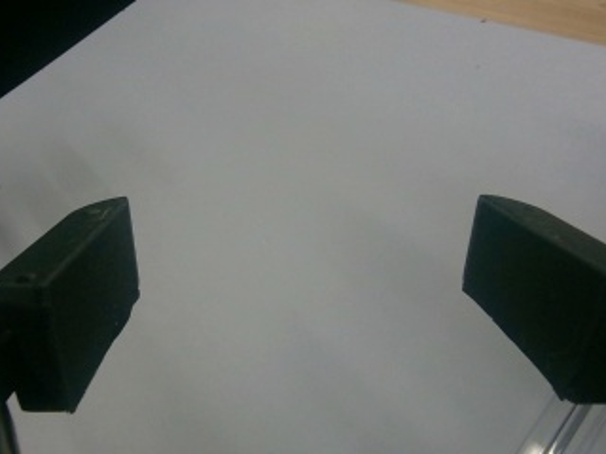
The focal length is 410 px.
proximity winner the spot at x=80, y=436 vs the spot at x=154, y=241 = spot at x=80, y=436
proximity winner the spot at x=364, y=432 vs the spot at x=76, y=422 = spot at x=364, y=432
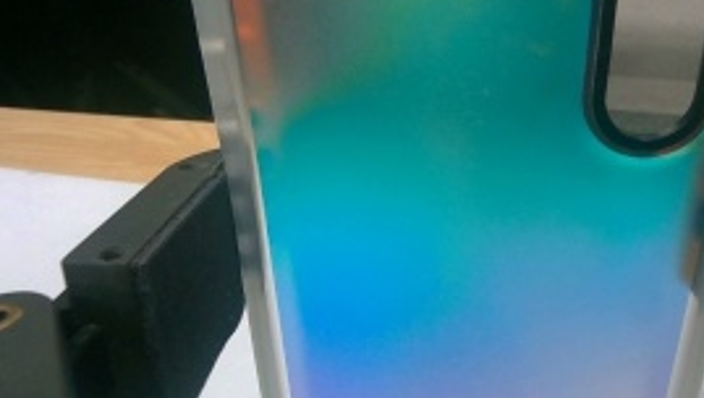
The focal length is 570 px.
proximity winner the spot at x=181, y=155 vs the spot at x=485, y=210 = spot at x=485, y=210
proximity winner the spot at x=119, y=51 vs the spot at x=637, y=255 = spot at x=637, y=255
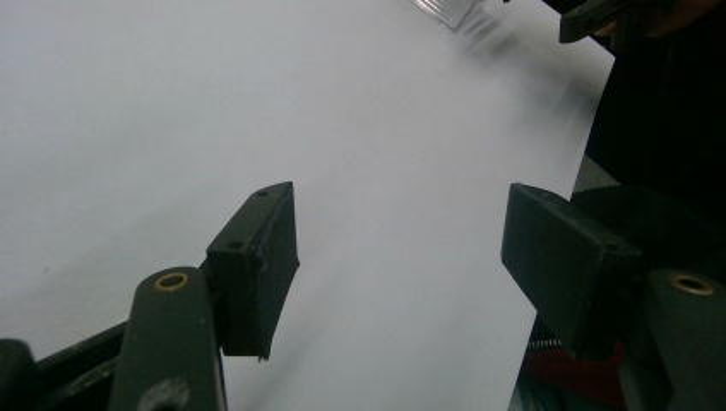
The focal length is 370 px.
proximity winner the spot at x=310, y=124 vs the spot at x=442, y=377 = spot at x=442, y=377
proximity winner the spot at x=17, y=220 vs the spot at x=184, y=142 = spot at x=17, y=220
